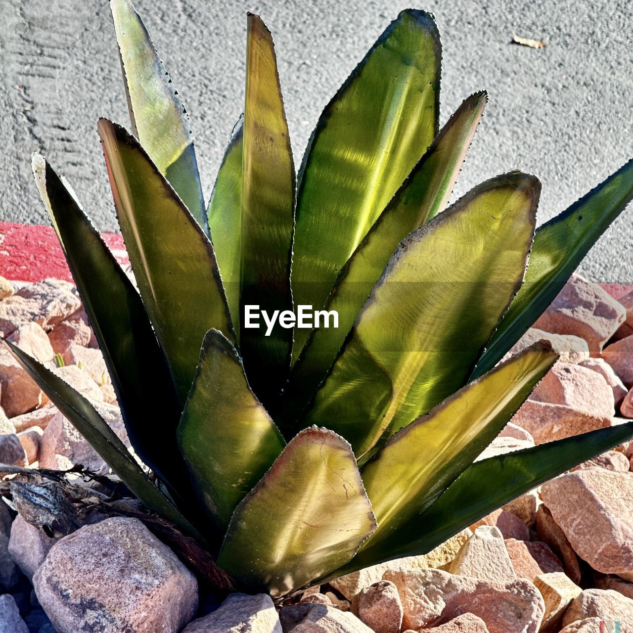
How far from the camera would you say the tan stone at 583,313 is? Give it in meters.
~1.740 m

Tell me the distance from the camera to the brown stone at 556,421. Give it in meters.
~1.406 m

How far back from the lens is pixel 383,119? Give it in meters.
~0.929 m

pixel 29,521 or pixel 193,90 nearer to camera
pixel 29,521

distance from camera to pixel 253,246? Give it in meters.
~0.874 m

